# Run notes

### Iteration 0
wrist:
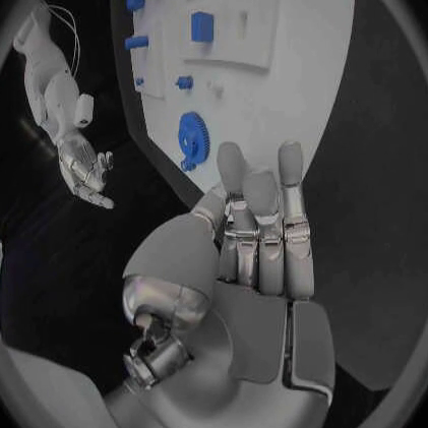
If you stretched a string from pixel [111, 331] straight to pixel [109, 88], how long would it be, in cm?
Approximately 105.3 cm
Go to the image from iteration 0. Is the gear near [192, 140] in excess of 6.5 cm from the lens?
Yes
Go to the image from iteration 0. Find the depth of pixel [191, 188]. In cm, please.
Approximately 29.1 cm

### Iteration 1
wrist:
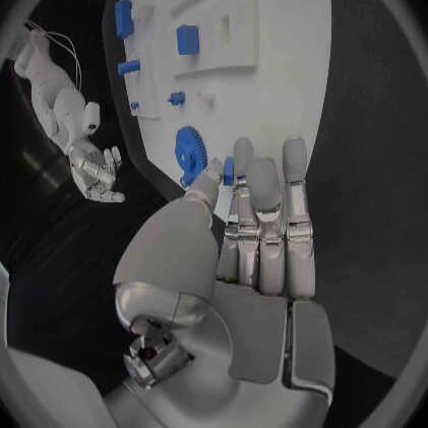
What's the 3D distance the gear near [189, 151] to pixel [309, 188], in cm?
Approximately 13.6 cm
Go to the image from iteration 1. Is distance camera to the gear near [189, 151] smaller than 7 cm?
No
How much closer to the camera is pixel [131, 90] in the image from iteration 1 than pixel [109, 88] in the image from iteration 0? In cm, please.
36.6 cm
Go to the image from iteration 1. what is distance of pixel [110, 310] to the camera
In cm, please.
Approximately 42.6 cm
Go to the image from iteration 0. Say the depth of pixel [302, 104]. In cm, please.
Approximately 7.2 cm
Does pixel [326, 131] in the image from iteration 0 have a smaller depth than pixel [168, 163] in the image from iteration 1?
Yes
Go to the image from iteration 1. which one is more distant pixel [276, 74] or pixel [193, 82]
Pixel [193, 82]
